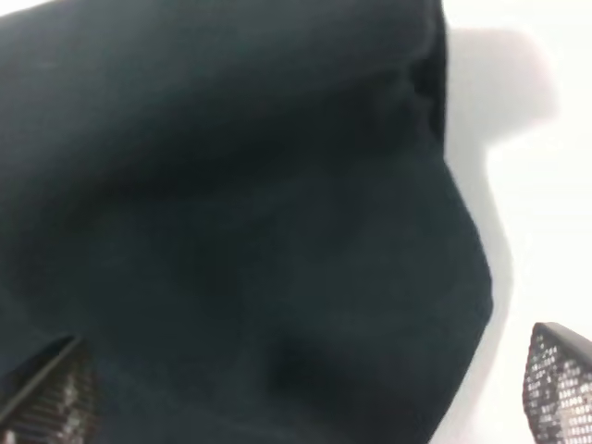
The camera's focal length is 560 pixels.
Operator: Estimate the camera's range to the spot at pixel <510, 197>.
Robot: 17.8 centimetres
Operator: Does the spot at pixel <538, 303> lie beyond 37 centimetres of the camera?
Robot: no
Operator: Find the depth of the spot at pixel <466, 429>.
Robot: 19.5 centimetres
